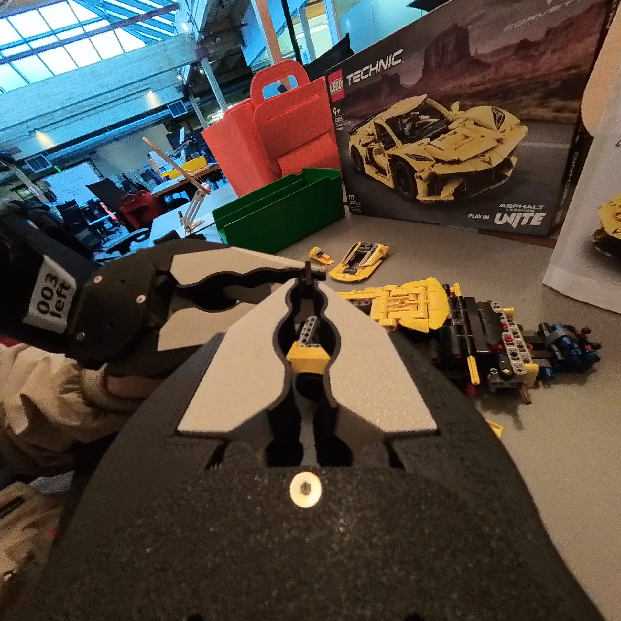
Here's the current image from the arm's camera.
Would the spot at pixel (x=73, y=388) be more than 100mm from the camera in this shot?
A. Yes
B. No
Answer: A.
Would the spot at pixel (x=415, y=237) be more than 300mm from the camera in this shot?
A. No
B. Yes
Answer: B.
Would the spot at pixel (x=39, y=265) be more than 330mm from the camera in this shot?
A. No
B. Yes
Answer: A.
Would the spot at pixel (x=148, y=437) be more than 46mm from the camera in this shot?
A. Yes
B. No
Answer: A.
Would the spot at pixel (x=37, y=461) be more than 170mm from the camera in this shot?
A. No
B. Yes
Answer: B.
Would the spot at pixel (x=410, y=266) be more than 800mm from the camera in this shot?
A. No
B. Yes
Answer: A.
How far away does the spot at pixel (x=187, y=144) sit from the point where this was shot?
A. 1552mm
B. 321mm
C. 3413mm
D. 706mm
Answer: C.
